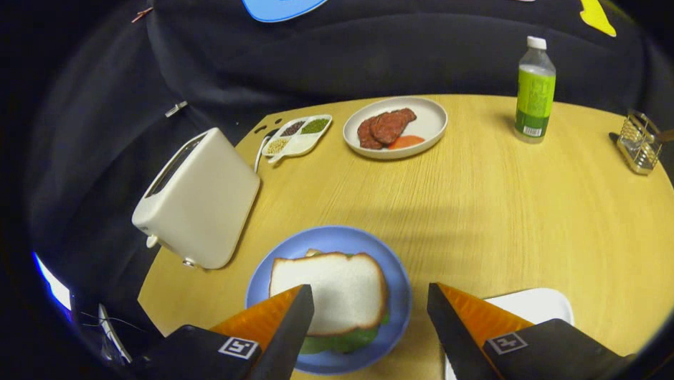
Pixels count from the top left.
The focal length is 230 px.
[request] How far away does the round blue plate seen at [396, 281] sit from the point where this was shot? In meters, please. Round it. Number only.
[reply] 0.22
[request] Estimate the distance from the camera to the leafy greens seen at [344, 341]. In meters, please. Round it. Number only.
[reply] 0.19
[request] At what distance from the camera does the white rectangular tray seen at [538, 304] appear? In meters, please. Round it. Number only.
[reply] 0.14
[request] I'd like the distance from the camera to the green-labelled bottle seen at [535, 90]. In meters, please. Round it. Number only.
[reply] 0.21
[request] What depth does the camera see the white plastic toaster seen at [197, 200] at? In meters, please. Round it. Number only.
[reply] 0.31
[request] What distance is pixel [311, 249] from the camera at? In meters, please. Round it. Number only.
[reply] 0.28
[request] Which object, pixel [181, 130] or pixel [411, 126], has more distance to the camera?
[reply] pixel [181, 130]
